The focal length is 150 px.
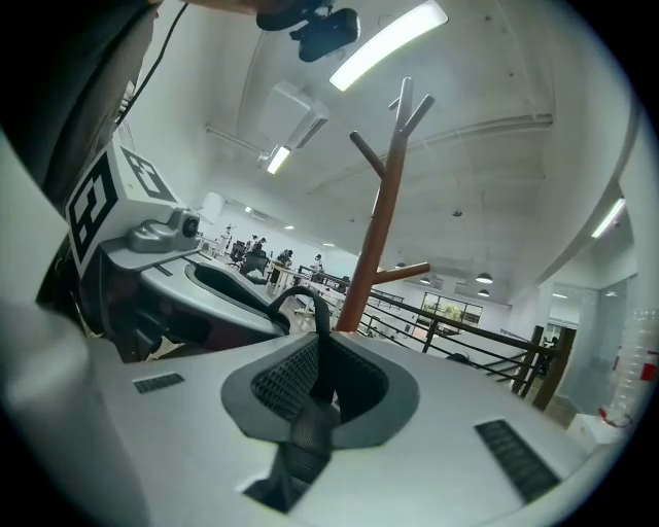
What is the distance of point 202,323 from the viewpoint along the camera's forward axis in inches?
2.67

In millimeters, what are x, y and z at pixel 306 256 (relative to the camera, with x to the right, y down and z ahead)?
(-710, -3, 5681)

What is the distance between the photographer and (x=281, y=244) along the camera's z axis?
228.74 inches

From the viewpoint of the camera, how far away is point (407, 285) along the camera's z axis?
17.485 ft

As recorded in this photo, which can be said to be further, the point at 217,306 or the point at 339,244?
the point at 339,244

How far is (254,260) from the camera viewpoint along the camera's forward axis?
3223 millimetres

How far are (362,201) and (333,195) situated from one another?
0.919 meters

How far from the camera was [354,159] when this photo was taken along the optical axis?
9.215 ft

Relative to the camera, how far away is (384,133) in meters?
1.979

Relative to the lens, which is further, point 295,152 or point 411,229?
point 411,229

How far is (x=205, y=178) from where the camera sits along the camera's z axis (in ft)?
10.254

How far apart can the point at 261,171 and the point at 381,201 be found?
188.36 inches

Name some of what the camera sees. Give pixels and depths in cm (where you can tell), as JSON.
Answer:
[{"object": "rack", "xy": [376, 233], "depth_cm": 21.6}, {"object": "strap", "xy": [306, 438]}]

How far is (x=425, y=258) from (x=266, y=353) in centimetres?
642.4

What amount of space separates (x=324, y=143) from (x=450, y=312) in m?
6.591

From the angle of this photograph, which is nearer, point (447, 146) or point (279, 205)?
point (447, 146)

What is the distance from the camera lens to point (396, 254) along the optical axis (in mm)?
5511

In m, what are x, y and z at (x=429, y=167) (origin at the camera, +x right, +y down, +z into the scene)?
(1.939, -1.668, 2.345)
